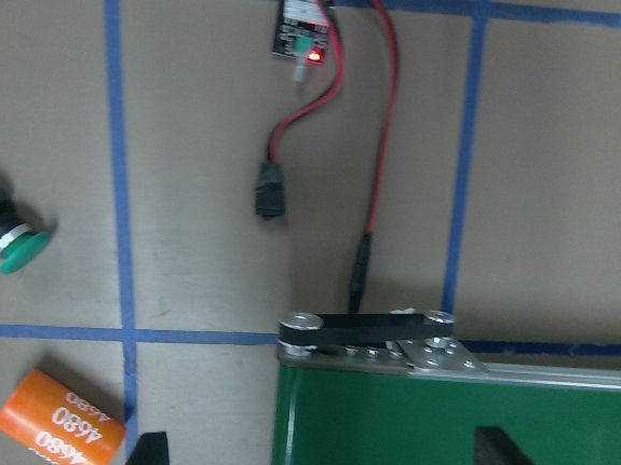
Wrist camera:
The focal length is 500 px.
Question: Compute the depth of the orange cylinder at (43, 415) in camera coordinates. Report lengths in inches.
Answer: It's 13.5 inches away.

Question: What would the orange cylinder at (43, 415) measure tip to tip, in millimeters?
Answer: Looks like 81 millimeters.

